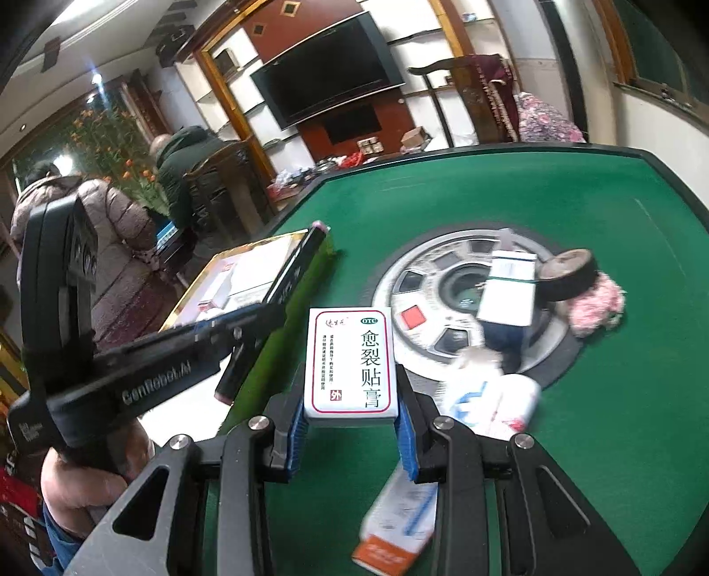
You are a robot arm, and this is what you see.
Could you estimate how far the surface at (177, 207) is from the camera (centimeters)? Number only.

102.0

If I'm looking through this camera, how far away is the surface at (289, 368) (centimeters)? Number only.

25.1

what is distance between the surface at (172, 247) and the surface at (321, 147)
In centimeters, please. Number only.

162.8

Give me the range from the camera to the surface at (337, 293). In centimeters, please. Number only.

30.6

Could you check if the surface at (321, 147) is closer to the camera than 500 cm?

Yes

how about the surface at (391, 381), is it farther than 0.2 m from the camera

No

